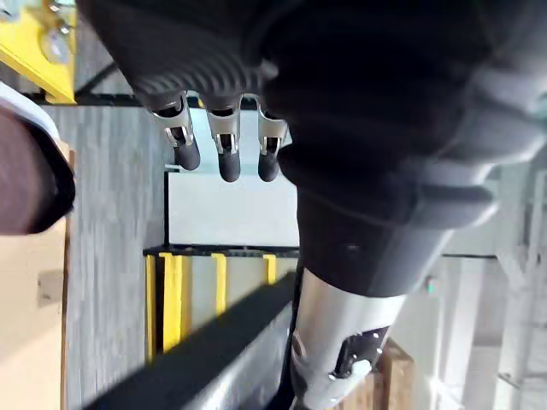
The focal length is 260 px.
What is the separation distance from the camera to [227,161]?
0.179 m

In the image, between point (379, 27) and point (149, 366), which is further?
point (149, 366)

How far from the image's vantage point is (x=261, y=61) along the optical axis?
6.2 centimetres

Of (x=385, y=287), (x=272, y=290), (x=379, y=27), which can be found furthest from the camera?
(x=272, y=290)

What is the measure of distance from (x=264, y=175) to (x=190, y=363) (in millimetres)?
123

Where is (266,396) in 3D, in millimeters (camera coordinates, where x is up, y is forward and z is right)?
(-72, 102, -6)

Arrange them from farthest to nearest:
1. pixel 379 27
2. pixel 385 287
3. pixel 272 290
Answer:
1. pixel 272 290
2. pixel 385 287
3. pixel 379 27

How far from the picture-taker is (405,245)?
0.064 metres

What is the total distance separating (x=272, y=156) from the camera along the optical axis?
0.161 m

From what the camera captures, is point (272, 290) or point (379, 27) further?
point (272, 290)

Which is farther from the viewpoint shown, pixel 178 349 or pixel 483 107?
pixel 178 349

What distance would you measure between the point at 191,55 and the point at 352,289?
7.7 centimetres

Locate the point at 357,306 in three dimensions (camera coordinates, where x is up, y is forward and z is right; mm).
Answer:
(-27, 75, 23)

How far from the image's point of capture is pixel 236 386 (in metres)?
0.081

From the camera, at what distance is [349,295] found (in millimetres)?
75

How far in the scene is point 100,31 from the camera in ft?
0.219

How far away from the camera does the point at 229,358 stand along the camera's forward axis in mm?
85

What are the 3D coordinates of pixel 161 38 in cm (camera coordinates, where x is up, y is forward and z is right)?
(4.4, 6.4, -2.9)

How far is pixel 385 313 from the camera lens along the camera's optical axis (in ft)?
0.252

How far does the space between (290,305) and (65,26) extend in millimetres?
1080

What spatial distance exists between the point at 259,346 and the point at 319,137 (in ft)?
0.240

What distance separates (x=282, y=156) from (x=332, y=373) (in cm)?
7.4
